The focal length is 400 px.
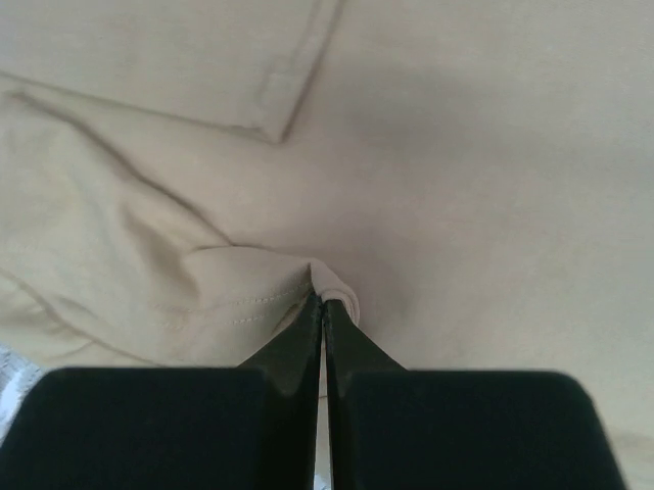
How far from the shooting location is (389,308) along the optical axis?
0.168 m

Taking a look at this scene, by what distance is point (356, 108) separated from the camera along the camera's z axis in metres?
0.147

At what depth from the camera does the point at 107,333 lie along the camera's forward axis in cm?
18.9

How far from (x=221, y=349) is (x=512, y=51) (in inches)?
6.22

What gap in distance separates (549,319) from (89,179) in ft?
0.651

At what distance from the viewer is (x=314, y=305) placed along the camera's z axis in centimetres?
12.7

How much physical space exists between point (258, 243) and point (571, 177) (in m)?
0.122

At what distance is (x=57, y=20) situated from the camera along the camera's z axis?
0.161 metres

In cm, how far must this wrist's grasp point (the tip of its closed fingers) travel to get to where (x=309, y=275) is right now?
1.8

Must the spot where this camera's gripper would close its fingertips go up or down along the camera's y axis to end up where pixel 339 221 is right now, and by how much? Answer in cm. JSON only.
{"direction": "up", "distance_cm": 3.1}

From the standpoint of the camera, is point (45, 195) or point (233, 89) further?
point (45, 195)

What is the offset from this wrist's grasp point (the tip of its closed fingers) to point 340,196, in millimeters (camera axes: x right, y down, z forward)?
(7, -40, 9)

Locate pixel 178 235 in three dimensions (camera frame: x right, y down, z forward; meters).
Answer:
(-0.065, -0.006, 0.174)

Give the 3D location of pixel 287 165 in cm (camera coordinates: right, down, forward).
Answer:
(-1.6, -3.3, 15.9)

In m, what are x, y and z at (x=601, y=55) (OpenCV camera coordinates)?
(0.087, -0.062, 0.126)

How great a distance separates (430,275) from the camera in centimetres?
16.0

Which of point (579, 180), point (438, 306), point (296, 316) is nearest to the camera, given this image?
point (296, 316)

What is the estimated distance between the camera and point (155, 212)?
171 mm

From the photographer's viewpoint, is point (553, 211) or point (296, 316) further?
point (553, 211)

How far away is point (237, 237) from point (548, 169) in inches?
4.84

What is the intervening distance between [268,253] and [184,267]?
3.8cm

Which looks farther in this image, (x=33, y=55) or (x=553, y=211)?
(x=33, y=55)

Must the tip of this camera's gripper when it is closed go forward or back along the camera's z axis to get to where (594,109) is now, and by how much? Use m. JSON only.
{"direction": "back", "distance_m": 0.018}

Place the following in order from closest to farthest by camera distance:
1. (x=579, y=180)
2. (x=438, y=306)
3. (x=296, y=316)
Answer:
(x=296, y=316), (x=579, y=180), (x=438, y=306)

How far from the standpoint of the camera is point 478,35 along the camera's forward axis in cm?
13.2

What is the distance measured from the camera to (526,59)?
131mm
